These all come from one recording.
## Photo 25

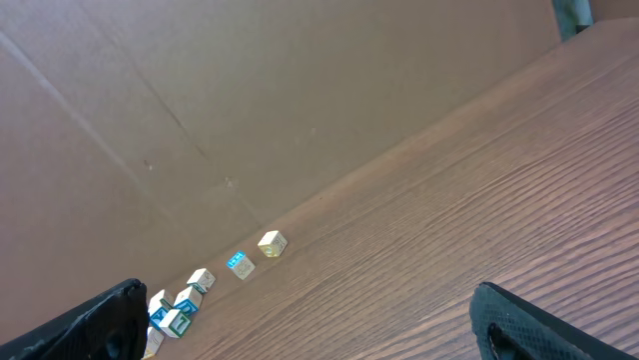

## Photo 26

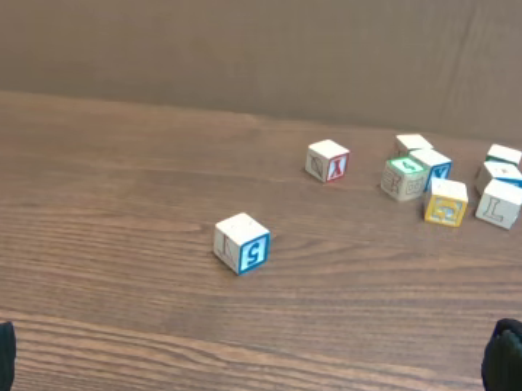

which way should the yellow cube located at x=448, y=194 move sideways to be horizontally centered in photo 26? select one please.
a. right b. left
b
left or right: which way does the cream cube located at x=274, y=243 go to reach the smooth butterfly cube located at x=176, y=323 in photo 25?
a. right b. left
b
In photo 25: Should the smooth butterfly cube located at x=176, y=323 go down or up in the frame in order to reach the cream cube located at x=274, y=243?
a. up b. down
a
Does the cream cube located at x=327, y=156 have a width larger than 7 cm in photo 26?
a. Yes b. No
b
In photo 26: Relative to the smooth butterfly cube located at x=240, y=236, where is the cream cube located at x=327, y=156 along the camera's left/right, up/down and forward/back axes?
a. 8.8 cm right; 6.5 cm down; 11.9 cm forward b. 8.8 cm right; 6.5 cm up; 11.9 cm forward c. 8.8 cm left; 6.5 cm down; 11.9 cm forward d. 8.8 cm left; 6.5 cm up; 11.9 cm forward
b
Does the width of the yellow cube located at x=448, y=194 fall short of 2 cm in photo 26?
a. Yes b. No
b
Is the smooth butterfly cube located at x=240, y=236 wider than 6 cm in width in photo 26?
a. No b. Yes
a
